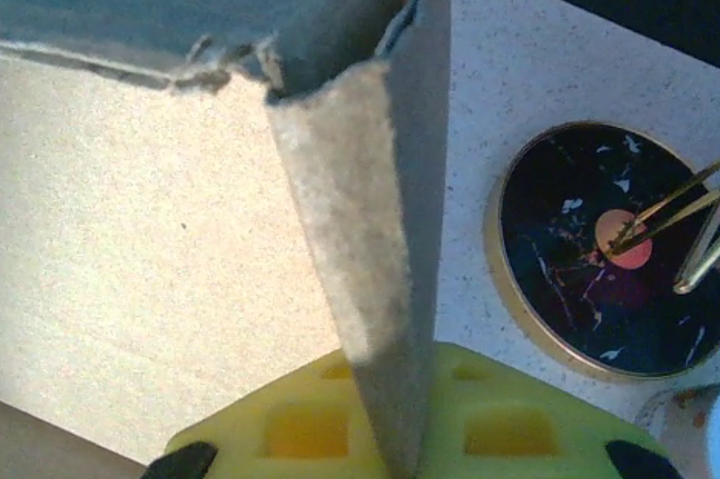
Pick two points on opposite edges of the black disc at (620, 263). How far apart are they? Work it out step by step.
Actual size ~ 14.9 cm
Opposite edges: (545, 135), (683, 369)
Size in the image = sqrt((683 - 545)**2 + (369 - 135)**2) = 272 px
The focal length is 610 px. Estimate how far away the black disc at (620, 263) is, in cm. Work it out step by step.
Depth = focal length * actual size / size in the image = 610 * 14.9 / 272 = 33.4 cm
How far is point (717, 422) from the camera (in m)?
0.267
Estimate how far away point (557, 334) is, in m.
0.312
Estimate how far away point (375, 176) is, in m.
0.051
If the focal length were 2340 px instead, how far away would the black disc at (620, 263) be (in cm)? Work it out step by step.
Depth = focal length * actual size / size in the image = 2340 * 14.9 / 272 = 128.2 cm
